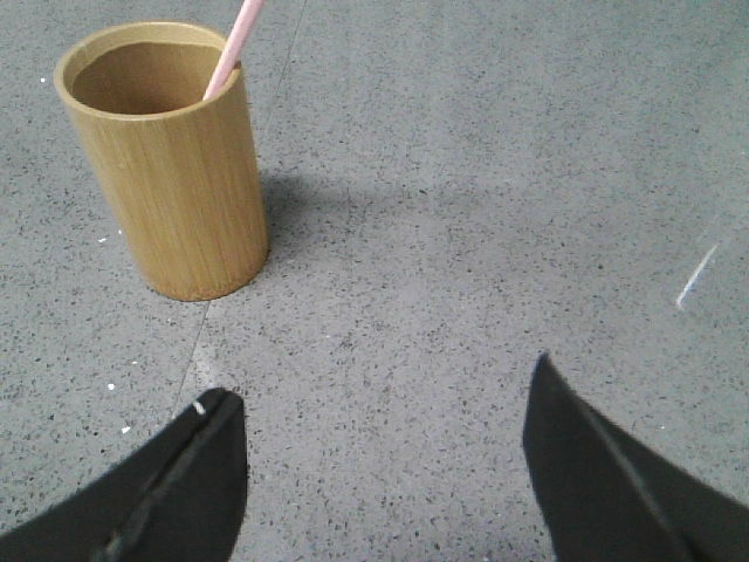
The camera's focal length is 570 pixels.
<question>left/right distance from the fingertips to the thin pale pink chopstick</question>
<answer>61mm to the left</answer>
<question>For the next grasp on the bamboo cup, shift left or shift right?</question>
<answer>Left</answer>
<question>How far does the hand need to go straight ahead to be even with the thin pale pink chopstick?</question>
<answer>176mm</answer>
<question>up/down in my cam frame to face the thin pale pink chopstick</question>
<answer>Up</answer>
